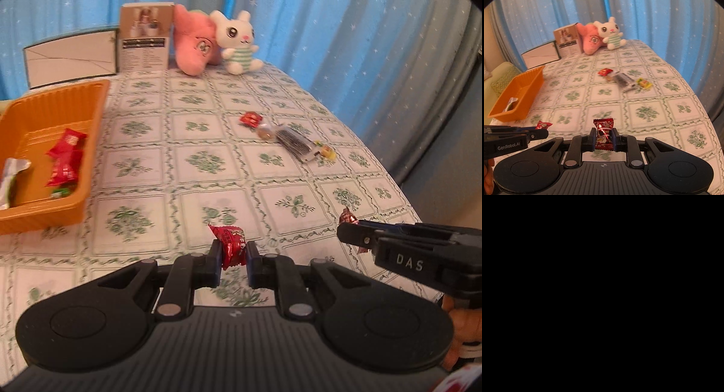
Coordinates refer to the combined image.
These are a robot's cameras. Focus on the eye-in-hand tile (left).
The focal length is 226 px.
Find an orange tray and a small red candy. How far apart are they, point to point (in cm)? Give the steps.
Orange tray: pixel (99, 99), depth ≈ 26.2 cm
Small red candy: pixel (249, 118), depth ≈ 38.9 cm
Difference in the image plane ≈ 22.2 cm
Depth difference = 38.9 − 26.2 = 12.7 cm
Distance = √(difference in the image plane² + depth difference²) = √(22.2² + 12.7²) = 25.6 cm
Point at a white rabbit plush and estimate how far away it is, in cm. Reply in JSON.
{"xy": [240, 42], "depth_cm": 49.3}
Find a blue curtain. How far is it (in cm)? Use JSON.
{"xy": [346, 45], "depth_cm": 68.5}
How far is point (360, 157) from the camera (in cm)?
41.4
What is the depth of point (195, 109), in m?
0.390
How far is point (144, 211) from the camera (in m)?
0.238
